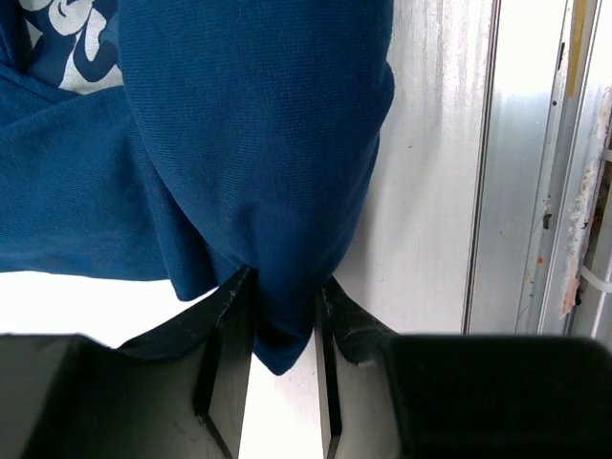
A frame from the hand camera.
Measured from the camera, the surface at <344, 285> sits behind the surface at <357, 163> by 0.057 m.
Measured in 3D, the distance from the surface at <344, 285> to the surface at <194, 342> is 0.091 m.
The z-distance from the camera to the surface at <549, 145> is 0.138 m.
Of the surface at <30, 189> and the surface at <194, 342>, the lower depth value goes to the surface at <194, 342>.
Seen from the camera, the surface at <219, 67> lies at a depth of 0.085 m.
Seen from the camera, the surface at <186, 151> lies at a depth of 0.098 m.
